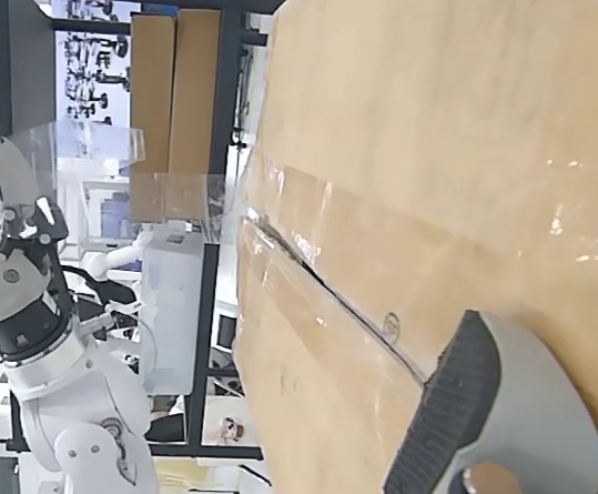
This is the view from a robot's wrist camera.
Pixel (302, 422) lies at roughly 23.7 cm from the camera.
From the viewpoint of this photo, pixel (561, 88) is 10.1 cm away.
Pixel (346, 173) is at a depth of 19.9 cm.
